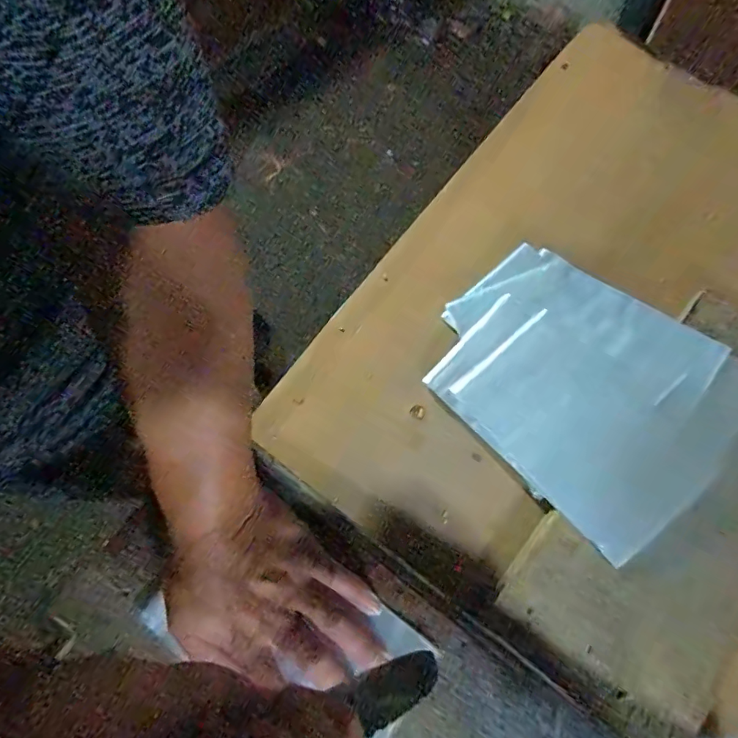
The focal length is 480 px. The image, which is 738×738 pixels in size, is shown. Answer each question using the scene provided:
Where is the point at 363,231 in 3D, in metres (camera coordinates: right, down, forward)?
(-0.004, -0.114, 0.398)

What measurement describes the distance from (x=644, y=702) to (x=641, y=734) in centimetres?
1.9

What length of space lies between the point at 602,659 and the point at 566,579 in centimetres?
5.6

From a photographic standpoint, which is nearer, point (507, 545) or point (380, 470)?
point (507, 545)

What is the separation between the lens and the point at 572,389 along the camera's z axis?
0.41m

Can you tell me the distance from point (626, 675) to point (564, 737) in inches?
2.68

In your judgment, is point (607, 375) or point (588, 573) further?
point (607, 375)

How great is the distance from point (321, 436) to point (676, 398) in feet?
0.99

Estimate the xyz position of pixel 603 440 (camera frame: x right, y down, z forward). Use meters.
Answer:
(0.195, 0.060, 0.392)

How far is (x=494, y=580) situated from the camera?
366mm

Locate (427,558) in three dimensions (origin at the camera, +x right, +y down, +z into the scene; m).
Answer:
(0.045, 0.146, 0.371)

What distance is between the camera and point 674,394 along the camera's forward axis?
39.3 cm

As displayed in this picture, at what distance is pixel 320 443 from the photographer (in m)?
0.42

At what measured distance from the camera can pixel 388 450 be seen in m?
0.42

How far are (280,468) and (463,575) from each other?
165 mm

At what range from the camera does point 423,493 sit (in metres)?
0.41

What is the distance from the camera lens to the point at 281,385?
43.6 cm

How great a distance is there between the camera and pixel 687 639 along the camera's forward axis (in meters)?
0.35

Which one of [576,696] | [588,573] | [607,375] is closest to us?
[576,696]

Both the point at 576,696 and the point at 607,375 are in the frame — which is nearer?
the point at 576,696

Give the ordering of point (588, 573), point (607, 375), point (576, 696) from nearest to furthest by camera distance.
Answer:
point (576, 696)
point (588, 573)
point (607, 375)

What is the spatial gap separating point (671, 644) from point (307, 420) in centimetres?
33.0

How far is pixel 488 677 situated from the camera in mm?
327
